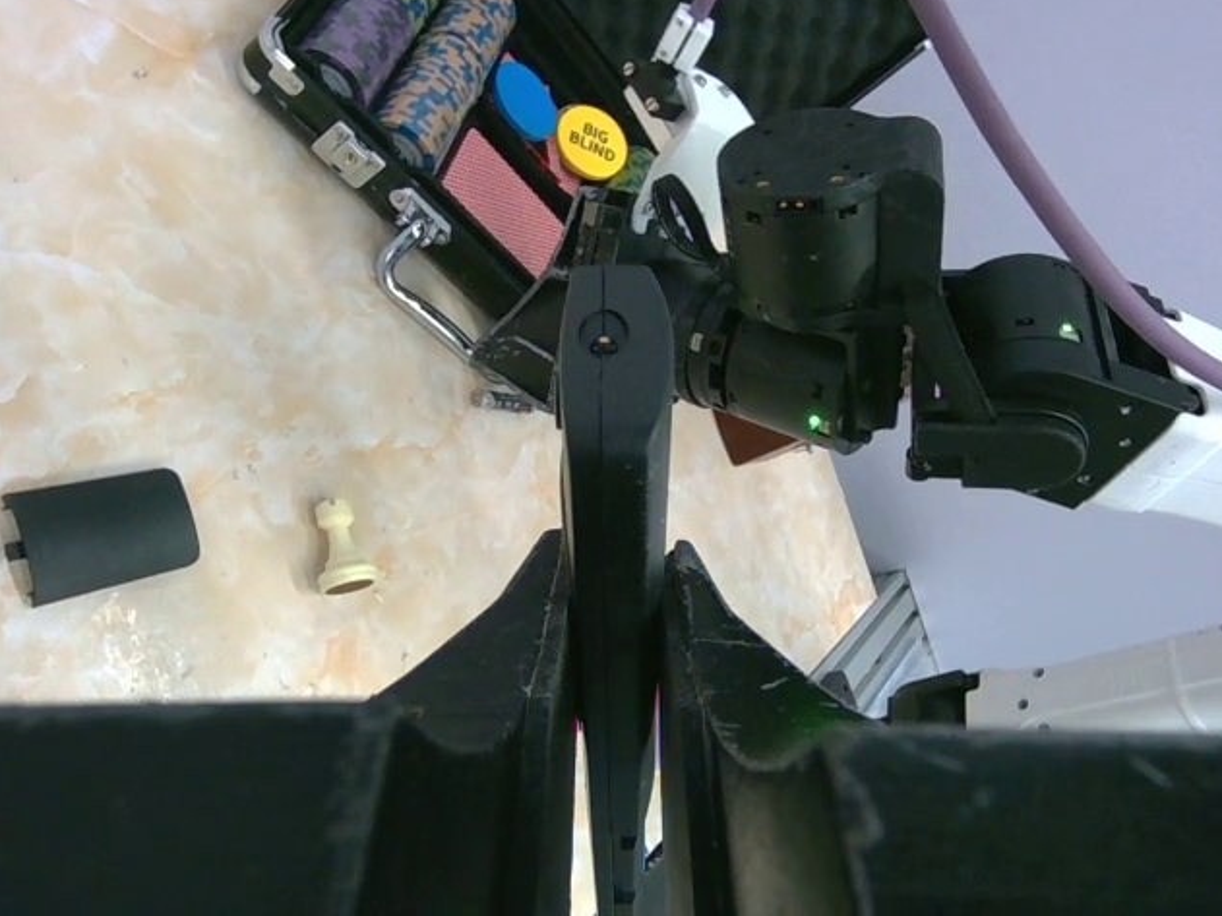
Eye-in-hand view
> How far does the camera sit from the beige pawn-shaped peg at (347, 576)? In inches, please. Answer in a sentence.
Seen from the camera, the beige pawn-shaped peg at (347, 576) lies at a depth of 13.5 inches.
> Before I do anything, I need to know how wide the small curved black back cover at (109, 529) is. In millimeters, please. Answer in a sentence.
The span of the small curved black back cover at (109, 529) from edge to edge is 38 millimeters.
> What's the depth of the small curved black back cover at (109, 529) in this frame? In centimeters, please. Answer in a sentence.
Looking through the camera, the small curved black back cover at (109, 529) is about 29.0 centimeters away.
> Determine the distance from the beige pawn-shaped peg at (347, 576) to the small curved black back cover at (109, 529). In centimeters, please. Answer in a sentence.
As the crow flies, the beige pawn-shaped peg at (347, 576) to the small curved black back cover at (109, 529) is 8.8 centimeters.
